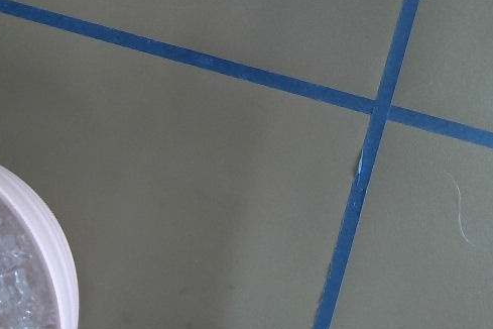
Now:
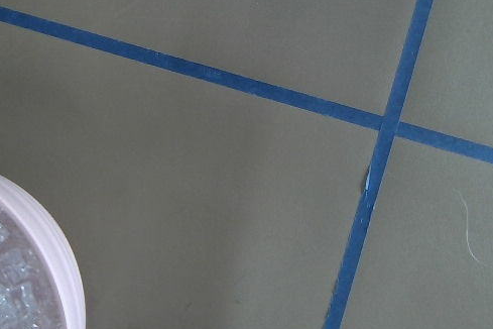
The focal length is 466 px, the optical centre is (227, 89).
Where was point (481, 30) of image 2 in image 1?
[472, 13]
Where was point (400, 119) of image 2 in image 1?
[392, 103]
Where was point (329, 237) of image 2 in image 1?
[322, 221]
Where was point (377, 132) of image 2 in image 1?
[369, 116]
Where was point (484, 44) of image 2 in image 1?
[475, 28]
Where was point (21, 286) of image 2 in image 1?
[15, 272]
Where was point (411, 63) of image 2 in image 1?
[403, 46]
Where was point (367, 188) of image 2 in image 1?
[359, 172]
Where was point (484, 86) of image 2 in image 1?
[475, 69]
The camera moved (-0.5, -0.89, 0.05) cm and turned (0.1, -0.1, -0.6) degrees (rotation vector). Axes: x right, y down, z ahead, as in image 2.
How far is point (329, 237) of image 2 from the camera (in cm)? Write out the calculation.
Same point in image 1: (322, 221)
Lens distortion: small
Without the rotation = (322, 221) rotated by (-0.1, 0.1, 0.6) degrees = (322, 223)
Shift in y = 223 - 237 = -14 px
Pixels from centre = 223 - 89 = 134 px
Depth = (focal length · move down - pixels from centre · move ahead) / shift = (466 · (-0.89) - 134 · 0.05) / (-14) = (-414.74 - 6.7) / (-14) = -421.44 / (-14) = 30.1 cm
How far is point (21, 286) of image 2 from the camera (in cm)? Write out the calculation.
Same point in image 1: (15, 272)
Lens distortion: small
Without the rotation = (15, 272) rotated by (-0.1, 0.1, 0.6) degrees = (14, 271)
Shift in y = 271 - 286 = -15 px
Pixels from centre = 271 - 89 = 182 px
Depth = (focal length · move down - pixels from centre · move ahead) / shift = (466 · (-0.89) - 182 · 0.05) / (-15) = (-414.74 - 9.1) / (-15) = -423.84 / (-15) = 28.3 cm
